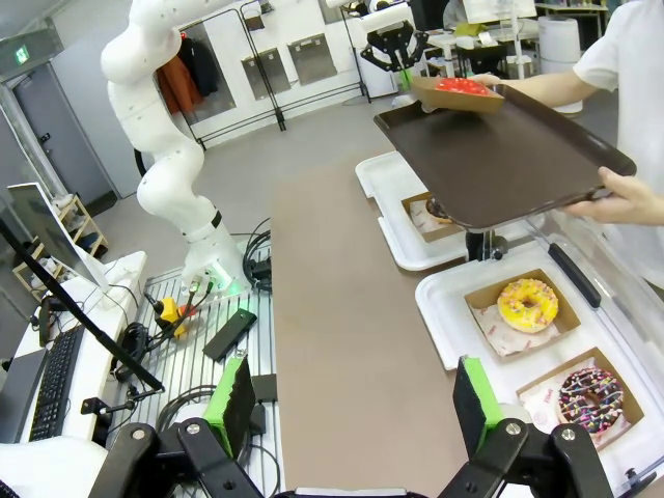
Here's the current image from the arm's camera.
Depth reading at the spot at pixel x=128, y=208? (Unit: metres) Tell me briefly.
The depth is 3.68 m.
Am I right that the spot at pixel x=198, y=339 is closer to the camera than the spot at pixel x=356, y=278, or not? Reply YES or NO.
NO.
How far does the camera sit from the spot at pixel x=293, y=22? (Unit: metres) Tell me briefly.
Estimated at 3.45 m.
